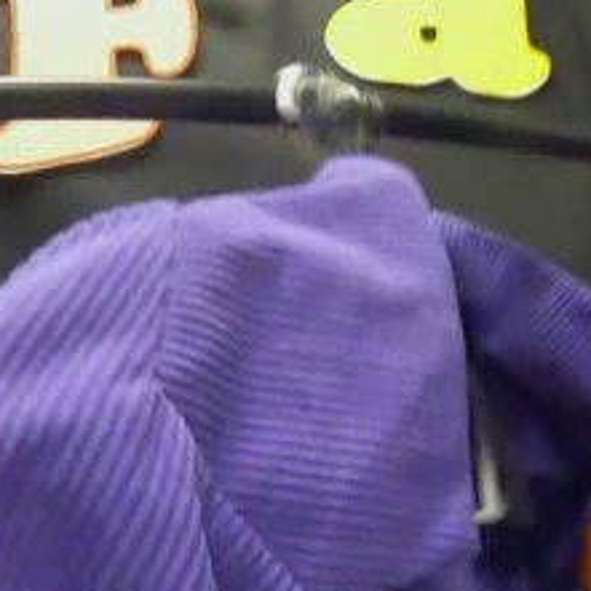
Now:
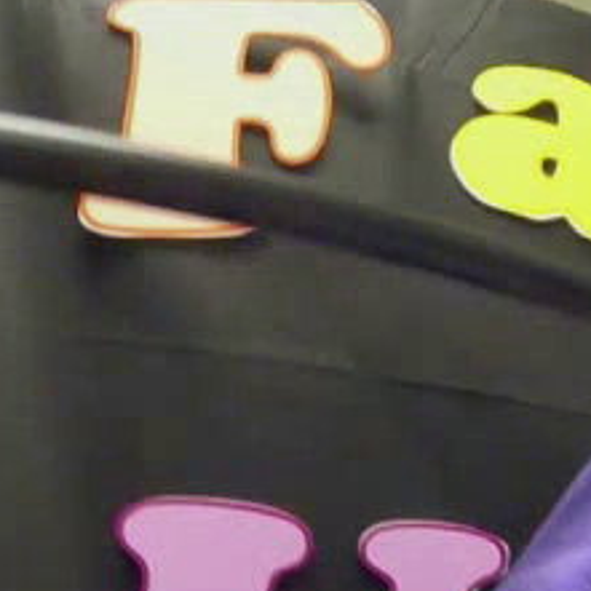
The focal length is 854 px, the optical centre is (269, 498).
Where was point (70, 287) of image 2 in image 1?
out of view
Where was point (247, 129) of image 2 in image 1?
[122, 55]
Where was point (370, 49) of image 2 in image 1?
out of view
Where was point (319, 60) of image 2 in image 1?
out of view
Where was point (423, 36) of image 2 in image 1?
out of view
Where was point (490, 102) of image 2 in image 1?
out of view
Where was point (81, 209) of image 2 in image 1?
out of view
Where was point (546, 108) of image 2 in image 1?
out of view
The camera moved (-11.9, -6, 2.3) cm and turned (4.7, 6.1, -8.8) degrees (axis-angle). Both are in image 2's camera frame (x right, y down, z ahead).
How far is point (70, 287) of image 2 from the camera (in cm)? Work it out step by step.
Match in image 1: out of view, so can't triangulate
Estimated depth ≈ 61.7 cm
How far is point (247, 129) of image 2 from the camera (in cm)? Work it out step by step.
Match in image 1: (122, 55)
Lens distortion: too large to triangulate
Estimated depth ≈ 67.3 cm
